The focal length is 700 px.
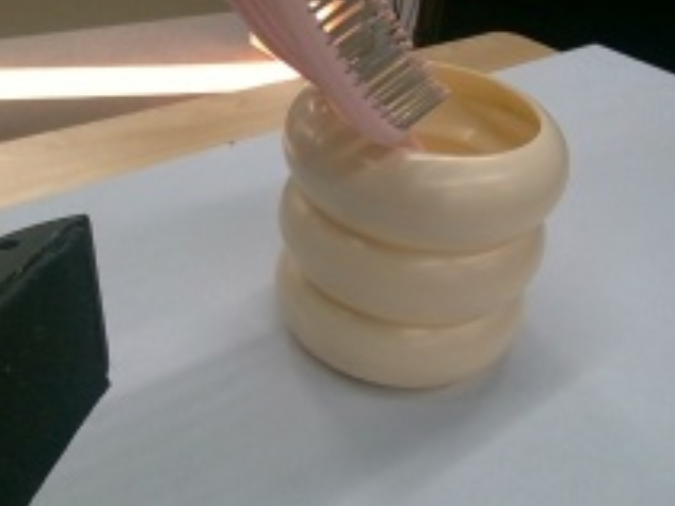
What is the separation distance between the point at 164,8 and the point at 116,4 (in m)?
0.11

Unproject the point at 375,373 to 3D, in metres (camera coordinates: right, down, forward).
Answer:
(0.015, 0.044, 0.259)

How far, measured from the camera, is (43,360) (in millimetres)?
79

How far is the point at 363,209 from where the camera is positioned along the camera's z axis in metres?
0.22

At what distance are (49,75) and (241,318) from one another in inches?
57.59

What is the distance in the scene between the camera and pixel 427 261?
232 mm

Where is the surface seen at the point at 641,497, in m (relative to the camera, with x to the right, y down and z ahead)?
(0.108, 0.086, 0.243)

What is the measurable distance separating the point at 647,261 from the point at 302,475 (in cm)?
22.2

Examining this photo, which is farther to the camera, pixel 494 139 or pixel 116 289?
pixel 116 289

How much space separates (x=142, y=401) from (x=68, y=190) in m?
0.15

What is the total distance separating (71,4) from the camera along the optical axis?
55.51 inches

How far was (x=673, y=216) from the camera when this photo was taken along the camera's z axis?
394mm

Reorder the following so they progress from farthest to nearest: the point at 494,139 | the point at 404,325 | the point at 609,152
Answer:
the point at 609,152
the point at 494,139
the point at 404,325

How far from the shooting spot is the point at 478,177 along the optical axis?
8.48 inches

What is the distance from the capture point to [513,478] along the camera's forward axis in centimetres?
24.6

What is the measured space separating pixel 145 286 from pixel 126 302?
0.039 ft

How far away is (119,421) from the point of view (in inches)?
10.00

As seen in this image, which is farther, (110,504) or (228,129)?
(228,129)

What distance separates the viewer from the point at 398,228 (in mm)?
222

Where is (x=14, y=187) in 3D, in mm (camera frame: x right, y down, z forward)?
(-176, -36, 387)

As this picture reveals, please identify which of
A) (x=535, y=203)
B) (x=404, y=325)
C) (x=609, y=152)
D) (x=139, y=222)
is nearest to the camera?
(x=535, y=203)

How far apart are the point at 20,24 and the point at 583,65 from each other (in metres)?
1.19

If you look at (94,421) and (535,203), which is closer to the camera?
(535,203)
